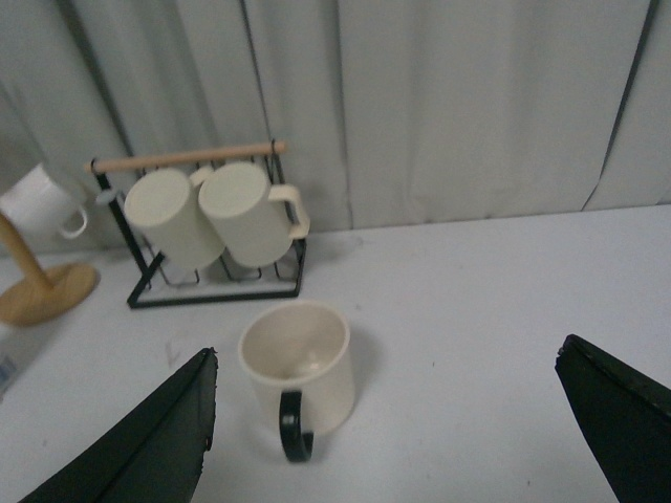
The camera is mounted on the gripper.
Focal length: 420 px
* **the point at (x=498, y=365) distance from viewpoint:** 0.399 m.
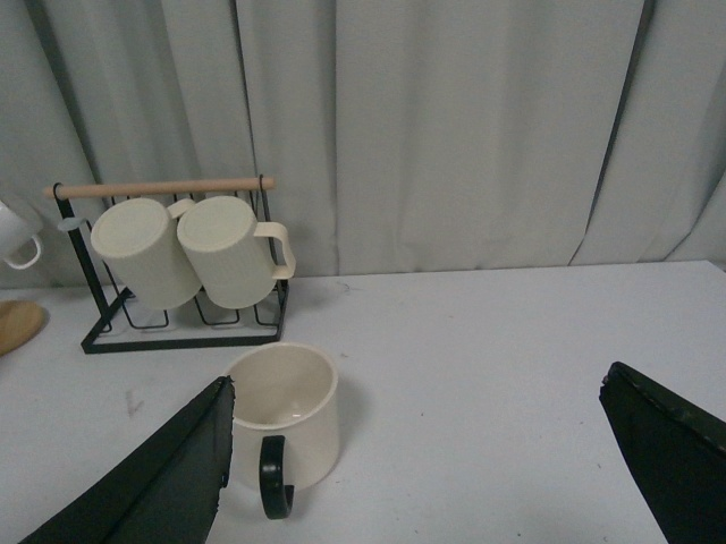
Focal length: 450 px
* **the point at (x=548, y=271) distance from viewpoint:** 0.637 m.
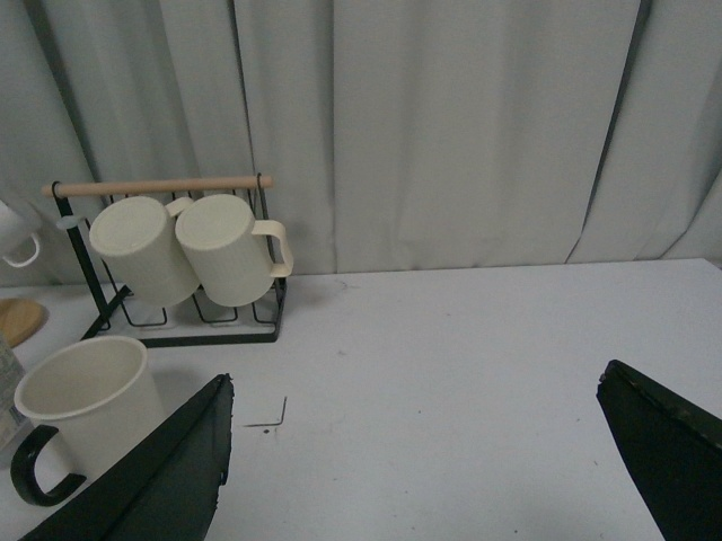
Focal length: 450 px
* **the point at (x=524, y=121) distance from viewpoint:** 0.513 m.
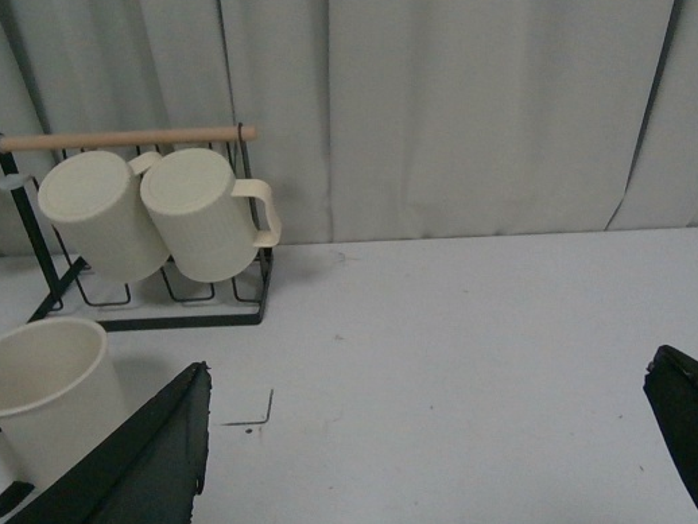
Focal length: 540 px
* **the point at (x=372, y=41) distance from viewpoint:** 0.484 m.
